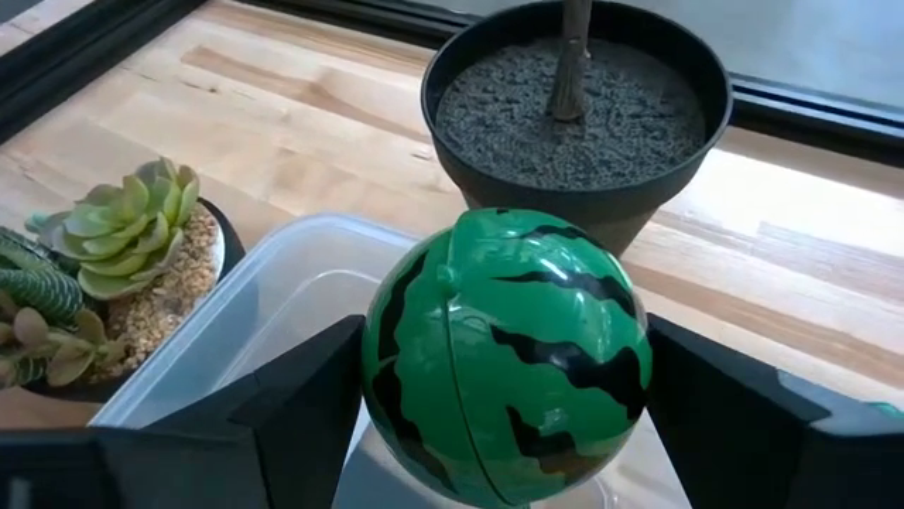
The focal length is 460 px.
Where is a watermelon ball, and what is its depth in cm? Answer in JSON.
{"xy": [507, 355], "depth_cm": 7.5}
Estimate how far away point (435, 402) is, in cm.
7.8
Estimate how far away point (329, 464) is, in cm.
8.4
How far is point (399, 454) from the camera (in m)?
0.087
